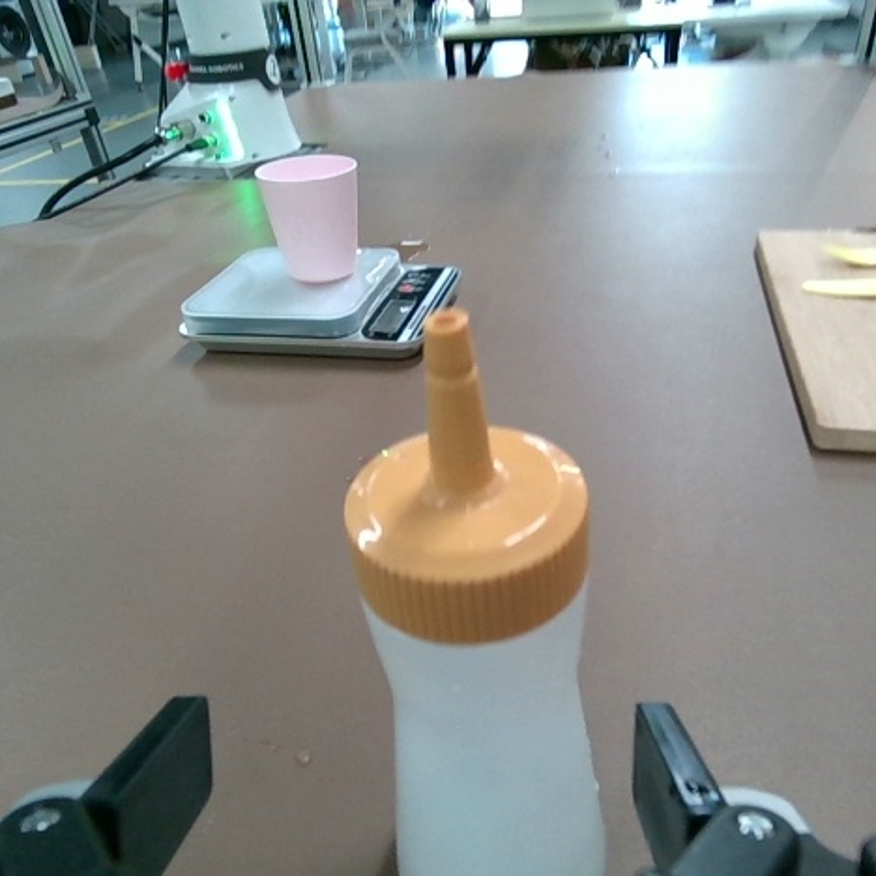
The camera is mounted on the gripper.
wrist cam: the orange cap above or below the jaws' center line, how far 2.0 inches up
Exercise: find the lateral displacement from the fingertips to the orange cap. 0.4 inches right
